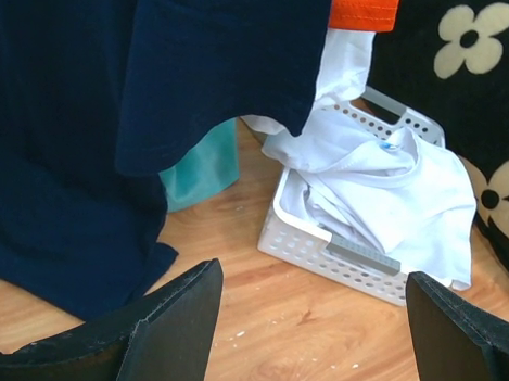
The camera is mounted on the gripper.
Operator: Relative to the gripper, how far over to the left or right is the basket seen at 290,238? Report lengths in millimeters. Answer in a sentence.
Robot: With respect to the gripper tips, the lateral displacement of the basket seen at 290,238 is 29 mm to the left.
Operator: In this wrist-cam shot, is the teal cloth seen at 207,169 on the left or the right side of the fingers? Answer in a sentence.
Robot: To line up with the teal cloth seen at 207,169, the gripper must shift left.
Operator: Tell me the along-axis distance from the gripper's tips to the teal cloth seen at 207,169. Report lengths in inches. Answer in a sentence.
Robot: The approach depth from the fingertips to the teal cloth seen at 207,169 is about 11.0 in.
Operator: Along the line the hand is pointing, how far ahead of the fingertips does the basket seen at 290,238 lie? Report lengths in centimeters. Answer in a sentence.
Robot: Counting only the direction the gripper points, the basket seen at 290,238 is ahead of the jaw tips by 18.6 cm.
